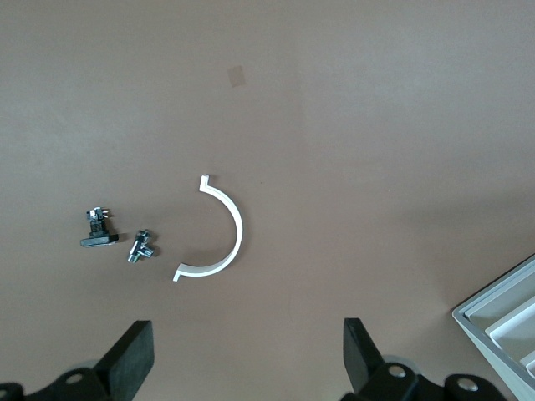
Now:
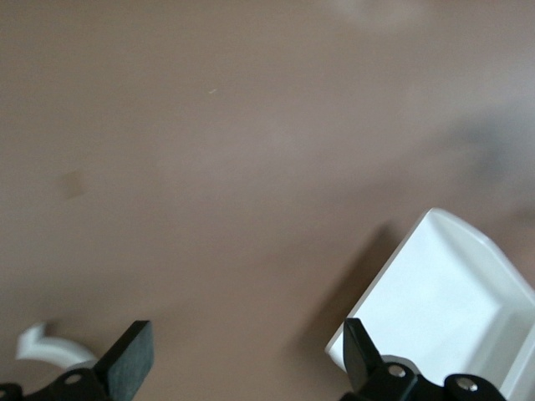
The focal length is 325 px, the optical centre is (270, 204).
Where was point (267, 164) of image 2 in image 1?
[399, 73]
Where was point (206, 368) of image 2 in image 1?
[314, 237]
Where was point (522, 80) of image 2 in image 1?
out of view
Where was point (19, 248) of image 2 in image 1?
[200, 120]
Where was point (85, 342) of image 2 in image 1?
[234, 195]
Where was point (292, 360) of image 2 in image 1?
[386, 251]
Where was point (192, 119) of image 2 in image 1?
[336, 24]
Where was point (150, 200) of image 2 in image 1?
[291, 95]
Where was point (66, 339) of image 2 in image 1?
[222, 190]
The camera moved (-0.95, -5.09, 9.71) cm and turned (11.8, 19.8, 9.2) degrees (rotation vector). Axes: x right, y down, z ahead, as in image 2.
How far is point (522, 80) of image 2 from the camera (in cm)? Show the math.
Match in image 1: out of view, so can't triangulate
Depth ≈ 67.8 cm
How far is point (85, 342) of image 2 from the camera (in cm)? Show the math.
Match in image 1: (234, 195)
Lens distortion: small
Corrected for the turn = (234, 195) rotated by (-11.8, -19.8, -9.2) degrees = (114, 282)
Disparity in y = 282 − 342 = -60 px
Pixels from centre = 282 − 204 = 78 px
Depth = (focal length × move down − pixels from centre × move ahead) ÷ disparity = (325 × (-5.09) − 78 × 9.71) ÷ (-60) = (-1654.25 − 757.38) ÷ (-60) = -2411.63 ÷ (-60) = 40.2 cm
